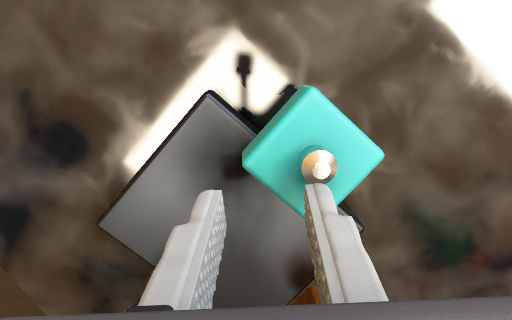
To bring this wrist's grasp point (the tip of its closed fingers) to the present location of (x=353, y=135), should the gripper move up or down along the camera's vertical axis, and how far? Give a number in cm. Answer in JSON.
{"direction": "up", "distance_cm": 3.2}

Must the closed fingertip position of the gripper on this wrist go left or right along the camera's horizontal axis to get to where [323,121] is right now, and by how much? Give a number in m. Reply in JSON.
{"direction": "right", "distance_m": 0.027}

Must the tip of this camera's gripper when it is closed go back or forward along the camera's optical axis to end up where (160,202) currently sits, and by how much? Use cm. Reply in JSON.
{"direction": "forward", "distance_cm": 3.8}

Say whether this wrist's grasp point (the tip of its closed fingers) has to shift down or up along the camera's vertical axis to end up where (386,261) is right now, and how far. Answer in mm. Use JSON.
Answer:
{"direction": "down", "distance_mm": 46}

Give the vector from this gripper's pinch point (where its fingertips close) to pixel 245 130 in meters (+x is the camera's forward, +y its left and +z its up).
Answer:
(0.030, 0.009, 0.036)

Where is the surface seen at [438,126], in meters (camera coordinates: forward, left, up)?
(0.218, -0.109, 0.020)

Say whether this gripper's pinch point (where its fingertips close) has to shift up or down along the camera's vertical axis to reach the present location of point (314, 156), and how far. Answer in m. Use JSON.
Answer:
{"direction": "up", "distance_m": 0.022}

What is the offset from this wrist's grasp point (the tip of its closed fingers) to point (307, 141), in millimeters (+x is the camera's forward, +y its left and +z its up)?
(6, -20, 29)

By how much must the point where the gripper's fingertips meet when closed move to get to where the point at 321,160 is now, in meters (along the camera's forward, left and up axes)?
(-0.008, -0.024, 0.021)

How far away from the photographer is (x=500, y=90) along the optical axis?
21.4 centimetres

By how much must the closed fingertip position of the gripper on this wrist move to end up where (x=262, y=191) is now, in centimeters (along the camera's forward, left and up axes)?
(3.8, 0.0, 0.3)

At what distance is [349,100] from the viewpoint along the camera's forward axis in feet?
0.696

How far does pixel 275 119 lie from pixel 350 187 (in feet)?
0.160

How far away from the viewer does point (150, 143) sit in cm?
21.5

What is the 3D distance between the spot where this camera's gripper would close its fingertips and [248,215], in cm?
4.4

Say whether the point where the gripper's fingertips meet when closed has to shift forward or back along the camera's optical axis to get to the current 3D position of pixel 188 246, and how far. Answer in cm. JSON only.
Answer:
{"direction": "back", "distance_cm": 4.4}

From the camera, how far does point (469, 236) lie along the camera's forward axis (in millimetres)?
236

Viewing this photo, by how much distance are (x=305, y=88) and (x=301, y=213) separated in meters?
0.060

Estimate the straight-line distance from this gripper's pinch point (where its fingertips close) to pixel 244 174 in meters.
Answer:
0.039

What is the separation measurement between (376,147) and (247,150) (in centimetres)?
6.2
